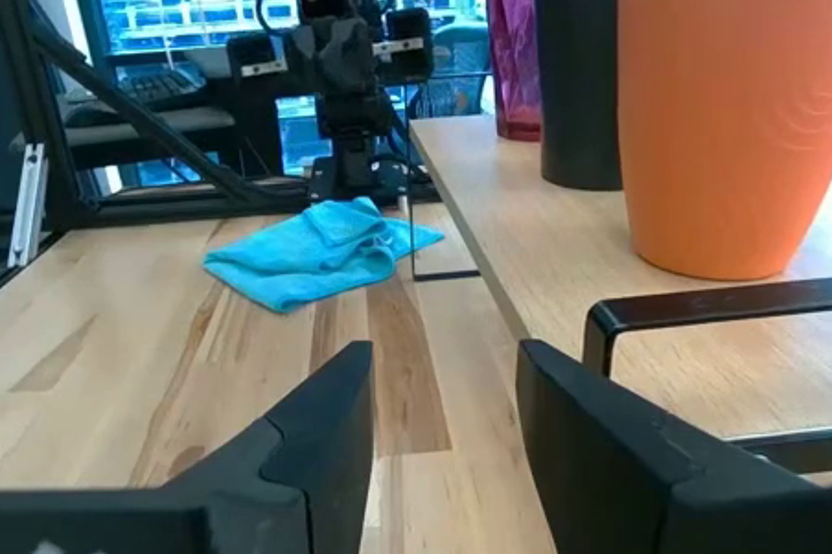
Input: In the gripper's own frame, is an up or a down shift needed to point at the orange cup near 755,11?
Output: up
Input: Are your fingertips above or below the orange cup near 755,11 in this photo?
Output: below
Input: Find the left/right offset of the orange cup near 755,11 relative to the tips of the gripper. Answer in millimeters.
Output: right by 85 mm
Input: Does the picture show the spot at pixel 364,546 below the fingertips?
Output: yes
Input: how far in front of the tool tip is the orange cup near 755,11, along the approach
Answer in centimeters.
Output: 7.5 cm
